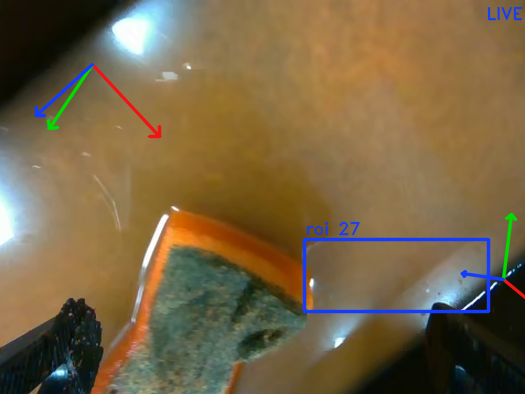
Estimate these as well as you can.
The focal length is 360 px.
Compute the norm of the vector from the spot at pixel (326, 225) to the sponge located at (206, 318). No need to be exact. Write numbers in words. Six centimetres
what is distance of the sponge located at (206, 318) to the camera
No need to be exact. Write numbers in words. Eleven centimetres
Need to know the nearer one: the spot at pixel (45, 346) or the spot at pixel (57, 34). The spot at pixel (45, 346)
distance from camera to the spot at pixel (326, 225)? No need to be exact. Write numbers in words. Fourteen centimetres
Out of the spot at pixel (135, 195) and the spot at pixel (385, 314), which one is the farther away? The spot at pixel (385, 314)
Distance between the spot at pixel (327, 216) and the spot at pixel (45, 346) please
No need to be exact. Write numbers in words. Ten centimetres
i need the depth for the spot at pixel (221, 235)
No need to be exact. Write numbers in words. Thirteen centimetres
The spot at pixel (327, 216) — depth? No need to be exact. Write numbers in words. Fourteen centimetres
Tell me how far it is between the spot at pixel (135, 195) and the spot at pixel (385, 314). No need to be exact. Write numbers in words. Eleven centimetres
